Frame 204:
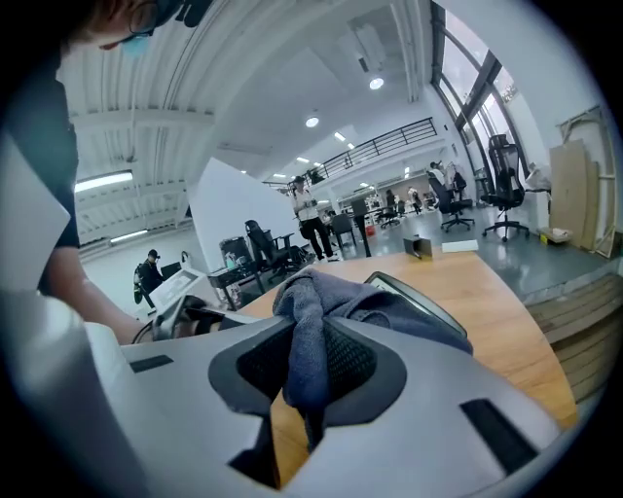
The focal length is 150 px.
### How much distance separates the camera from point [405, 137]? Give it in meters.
4.36 m.

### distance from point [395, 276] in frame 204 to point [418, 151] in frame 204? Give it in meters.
6.49 m.

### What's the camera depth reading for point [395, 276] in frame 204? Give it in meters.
0.52 m.

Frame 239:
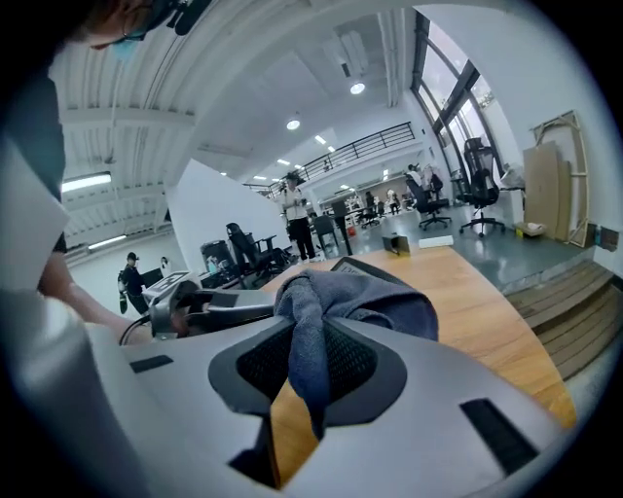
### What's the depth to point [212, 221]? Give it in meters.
3.10 m.

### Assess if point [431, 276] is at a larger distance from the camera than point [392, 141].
No.

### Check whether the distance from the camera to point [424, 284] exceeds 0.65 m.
No.

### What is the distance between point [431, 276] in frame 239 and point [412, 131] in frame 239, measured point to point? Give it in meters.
7.00 m.

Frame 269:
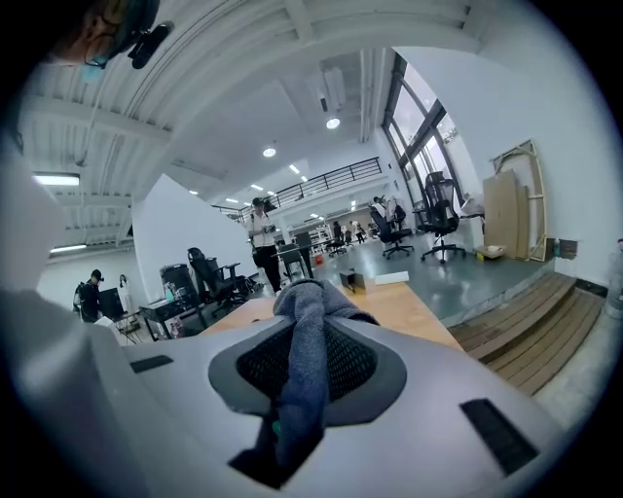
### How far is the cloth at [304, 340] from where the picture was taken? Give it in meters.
0.08 m.

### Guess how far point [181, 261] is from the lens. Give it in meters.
2.61 m.

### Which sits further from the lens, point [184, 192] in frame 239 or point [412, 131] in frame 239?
Point [412, 131] in frame 239.

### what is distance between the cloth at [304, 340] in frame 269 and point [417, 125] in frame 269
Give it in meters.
4.96 m.

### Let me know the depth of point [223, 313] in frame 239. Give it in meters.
0.12 m.

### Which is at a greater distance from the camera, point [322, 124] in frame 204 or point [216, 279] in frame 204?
Point [322, 124] in frame 204.

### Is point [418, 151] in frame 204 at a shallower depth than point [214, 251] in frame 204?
No.

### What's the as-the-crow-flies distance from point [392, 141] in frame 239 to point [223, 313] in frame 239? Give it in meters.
7.22 m.

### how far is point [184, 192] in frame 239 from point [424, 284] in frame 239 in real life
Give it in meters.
4.00 m.

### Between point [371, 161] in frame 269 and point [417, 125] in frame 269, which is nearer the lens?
Point [417, 125] in frame 269.

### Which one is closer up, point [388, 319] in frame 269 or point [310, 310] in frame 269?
Point [310, 310] in frame 269.

